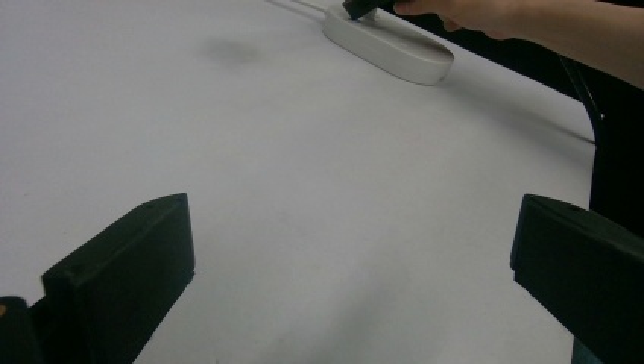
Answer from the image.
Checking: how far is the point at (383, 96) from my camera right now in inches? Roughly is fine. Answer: 14
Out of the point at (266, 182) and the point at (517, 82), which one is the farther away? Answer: point at (517, 82)
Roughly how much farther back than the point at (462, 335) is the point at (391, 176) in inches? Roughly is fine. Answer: 3
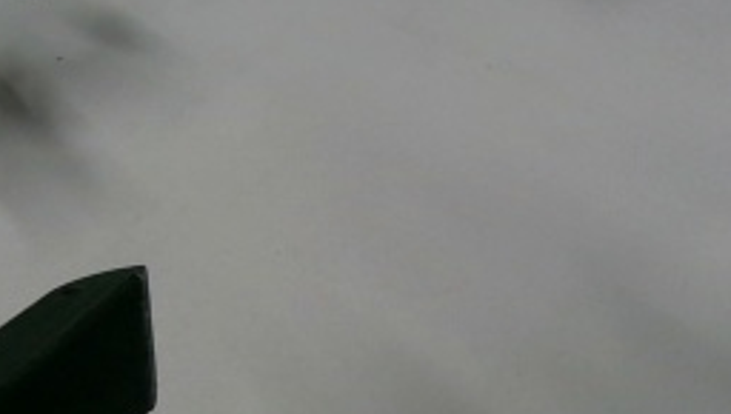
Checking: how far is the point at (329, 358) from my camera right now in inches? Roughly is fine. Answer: 8
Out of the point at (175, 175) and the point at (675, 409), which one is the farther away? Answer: point at (175, 175)
